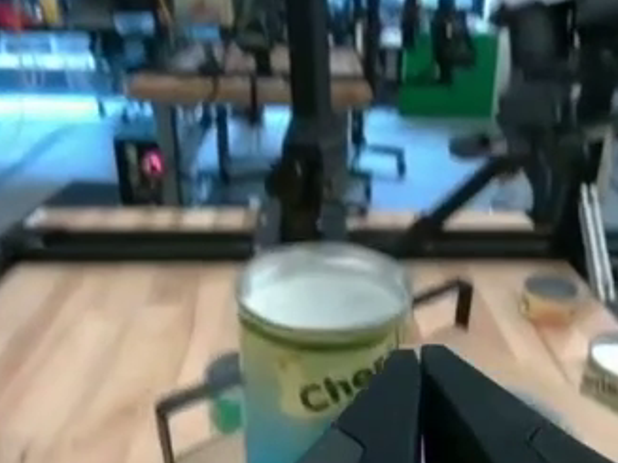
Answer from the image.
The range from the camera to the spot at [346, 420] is 0.07m.
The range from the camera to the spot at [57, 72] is 4.69m.
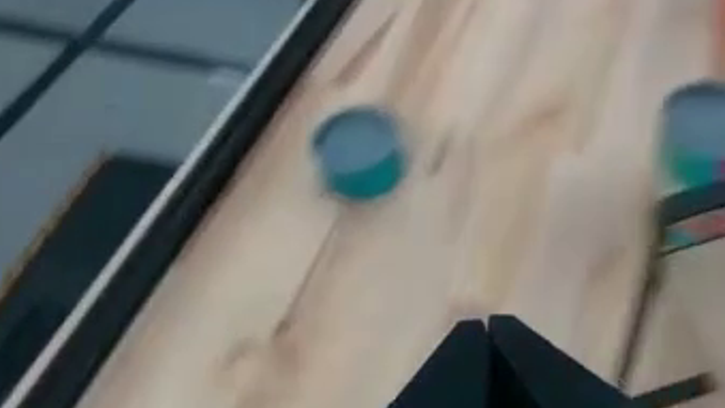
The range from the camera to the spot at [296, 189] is 0.52m.
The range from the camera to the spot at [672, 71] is 0.54m.
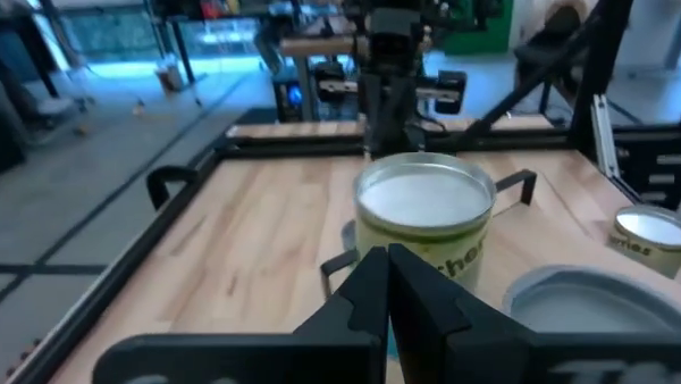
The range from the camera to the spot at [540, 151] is 0.72m.
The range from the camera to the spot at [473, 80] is 3.67m.
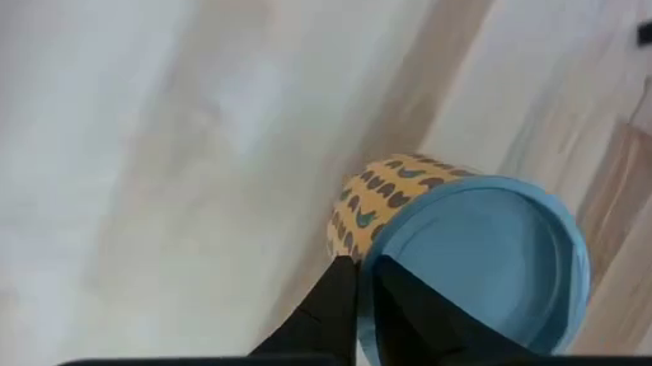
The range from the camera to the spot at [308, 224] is 0.22m.
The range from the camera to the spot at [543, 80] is 0.22m.
